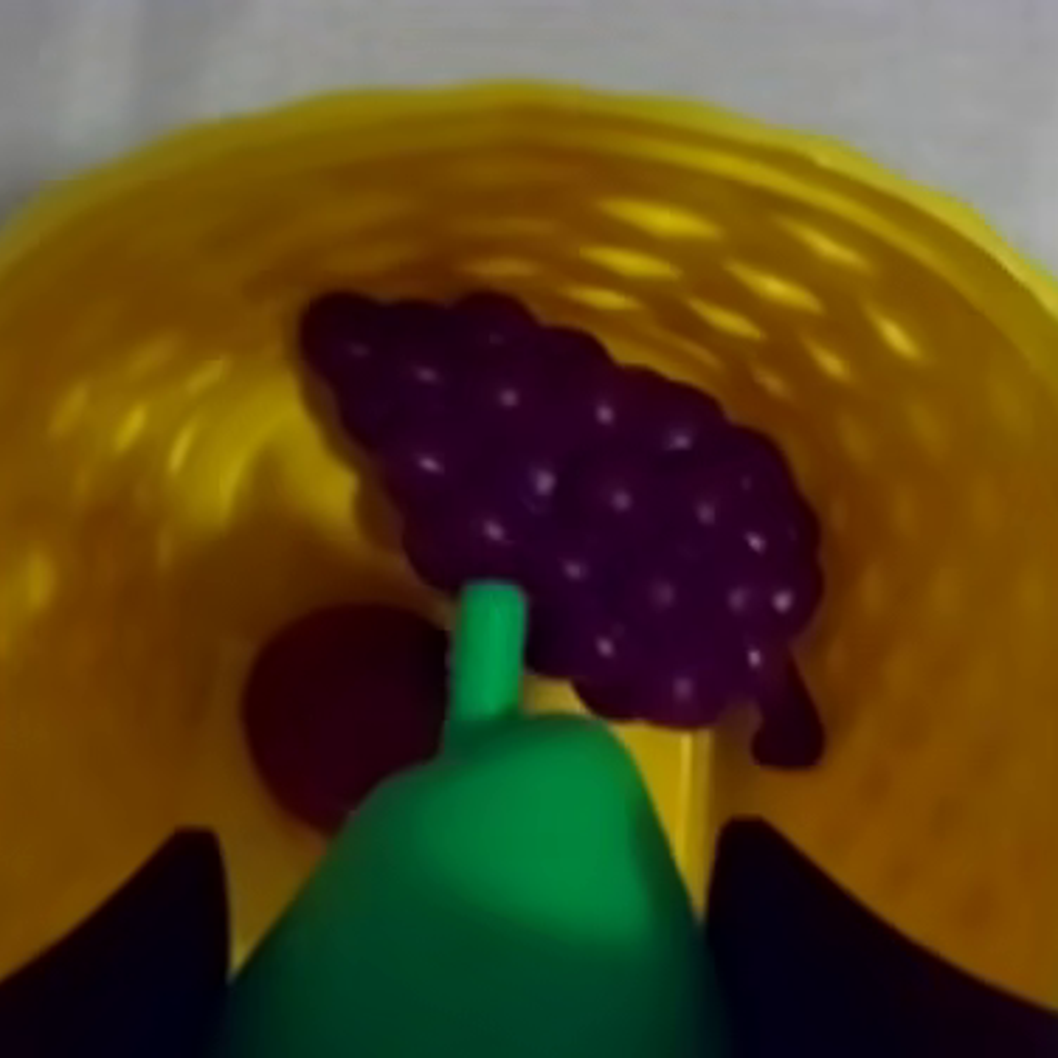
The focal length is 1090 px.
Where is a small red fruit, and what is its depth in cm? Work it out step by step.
Pixel: (341, 704)
Endpoints: (257, 769), (435, 627)
Span in the image = √((435 - 257)² + (769 - 627)²) = 228 px
Real span ≈ 4.8 cm
Distance from the camera = focal length × real span / span in the image = 1090 × 4.8 / 228 = 22.9 cm
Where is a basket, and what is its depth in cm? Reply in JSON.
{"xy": [63, 279], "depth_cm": 15.7}
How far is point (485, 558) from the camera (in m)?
0.206
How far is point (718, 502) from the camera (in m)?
0.204
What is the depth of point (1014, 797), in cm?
16.9
